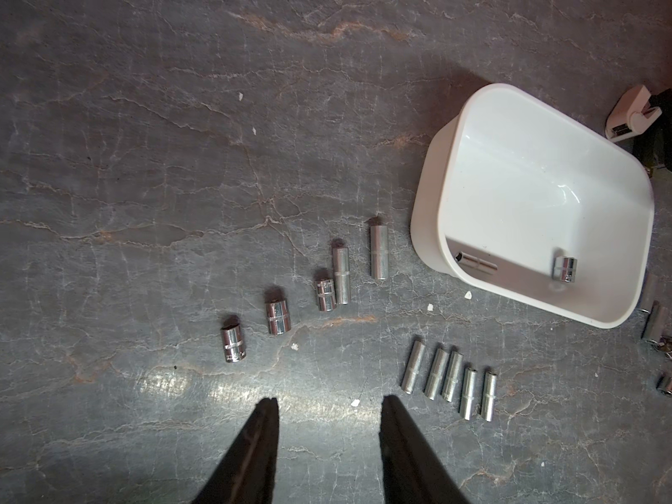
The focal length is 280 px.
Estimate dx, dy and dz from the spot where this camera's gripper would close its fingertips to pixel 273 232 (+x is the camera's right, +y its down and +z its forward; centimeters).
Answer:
(-5.4, -6.6, 15.4)

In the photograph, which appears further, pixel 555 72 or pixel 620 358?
pixel 620 358

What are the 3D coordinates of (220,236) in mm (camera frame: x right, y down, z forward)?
(-98, -13, 237)

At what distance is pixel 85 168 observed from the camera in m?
0.208

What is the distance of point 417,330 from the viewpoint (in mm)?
292

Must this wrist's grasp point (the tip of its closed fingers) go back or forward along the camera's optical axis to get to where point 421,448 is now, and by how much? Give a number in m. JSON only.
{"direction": "back", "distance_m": 0.024}

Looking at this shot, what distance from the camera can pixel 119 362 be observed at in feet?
0.703

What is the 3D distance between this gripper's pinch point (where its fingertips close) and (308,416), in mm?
188

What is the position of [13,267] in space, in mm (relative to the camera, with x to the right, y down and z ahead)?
(-231, 10, 195)

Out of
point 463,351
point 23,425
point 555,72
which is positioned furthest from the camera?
point 555,72

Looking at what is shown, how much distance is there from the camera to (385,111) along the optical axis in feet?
0.925

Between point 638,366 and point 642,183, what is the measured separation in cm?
25.2

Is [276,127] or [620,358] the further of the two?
[620,358]

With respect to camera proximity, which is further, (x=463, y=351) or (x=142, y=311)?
(x=463, y=351)

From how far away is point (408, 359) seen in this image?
0.289m

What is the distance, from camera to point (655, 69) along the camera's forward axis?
400mm

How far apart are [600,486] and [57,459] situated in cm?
58.3

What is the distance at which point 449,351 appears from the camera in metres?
0.303

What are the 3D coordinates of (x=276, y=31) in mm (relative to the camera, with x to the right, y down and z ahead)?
(-53, -185, 251)

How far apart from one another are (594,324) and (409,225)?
0.193 meters

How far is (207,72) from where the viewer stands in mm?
234

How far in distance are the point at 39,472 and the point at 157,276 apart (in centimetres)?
15.2

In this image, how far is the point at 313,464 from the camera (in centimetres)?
25.9

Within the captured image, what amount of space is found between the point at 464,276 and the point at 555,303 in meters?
0.192

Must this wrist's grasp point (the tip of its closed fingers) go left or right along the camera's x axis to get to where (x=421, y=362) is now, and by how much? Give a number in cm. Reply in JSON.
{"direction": "right", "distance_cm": 8.7}

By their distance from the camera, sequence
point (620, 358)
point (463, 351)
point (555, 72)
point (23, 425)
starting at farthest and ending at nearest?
point (620, 358) → point (555, 72) → point (463, 351) → point (23, 425)

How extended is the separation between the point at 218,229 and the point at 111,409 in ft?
0.498
